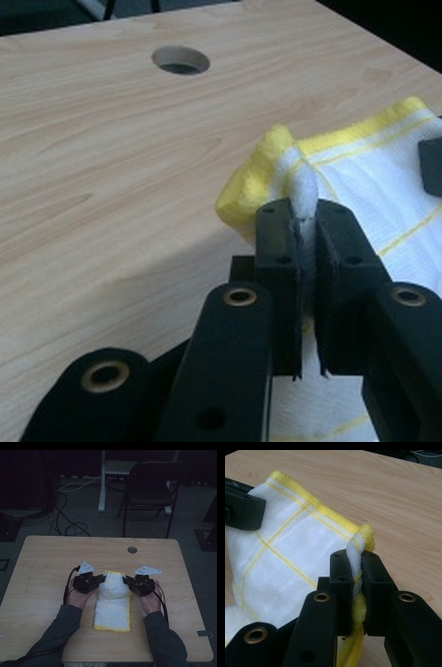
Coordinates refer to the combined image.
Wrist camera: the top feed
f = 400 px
Query: What's the z-distance of point (47, 144) from the camera?
A. 15 centimetres
B. 44 centimetres
C. 26 centimetres
Result: C. 26 centimetres
Query: Point (326, 291) is how far from the camera?
A. 4 centimetres
B. 3 centimetres
C. 8 centimetres
D. 6 centimetres
Result: C. 8 centimetres
Query: does the white cloth located at (433, 221) sit further than 5.4 centimetres away from the lens
A. Yes
B. No
Result: A. Yes
